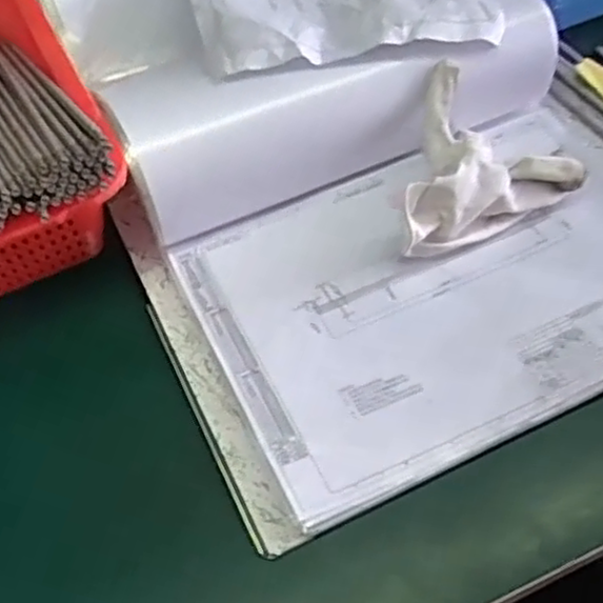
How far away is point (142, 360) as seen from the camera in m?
0.529

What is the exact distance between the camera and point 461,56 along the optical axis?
0.496 meters

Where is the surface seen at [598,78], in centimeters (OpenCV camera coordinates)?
(21.6, -16.3, 56.9)

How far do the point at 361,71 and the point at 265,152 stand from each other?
0.080m

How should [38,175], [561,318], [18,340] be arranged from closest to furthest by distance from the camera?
[38,175]
[561,318]
[18,340]

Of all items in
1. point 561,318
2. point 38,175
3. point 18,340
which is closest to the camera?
point 38,175

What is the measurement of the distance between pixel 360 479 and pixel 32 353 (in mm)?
248

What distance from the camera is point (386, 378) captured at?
1.436 ft

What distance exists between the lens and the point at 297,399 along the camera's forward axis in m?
0.430

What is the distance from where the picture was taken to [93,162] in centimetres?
41.5

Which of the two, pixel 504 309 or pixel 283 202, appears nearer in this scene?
pixel 504 309

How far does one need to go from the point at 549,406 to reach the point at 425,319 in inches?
3.43

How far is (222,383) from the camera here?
17.54 inches

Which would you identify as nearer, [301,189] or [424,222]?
[424,222]

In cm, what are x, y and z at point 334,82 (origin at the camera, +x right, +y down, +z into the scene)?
(2.1, -14.2, 50.4)

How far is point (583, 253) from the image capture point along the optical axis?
483 millimetres

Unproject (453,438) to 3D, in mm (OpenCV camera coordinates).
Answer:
(82, 74, 413)

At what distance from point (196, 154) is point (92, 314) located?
0.134 metres

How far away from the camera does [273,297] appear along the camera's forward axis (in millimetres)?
479

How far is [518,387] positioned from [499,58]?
22.6 centimetres

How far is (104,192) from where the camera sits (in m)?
0.429

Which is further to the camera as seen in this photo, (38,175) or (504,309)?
(504,309)
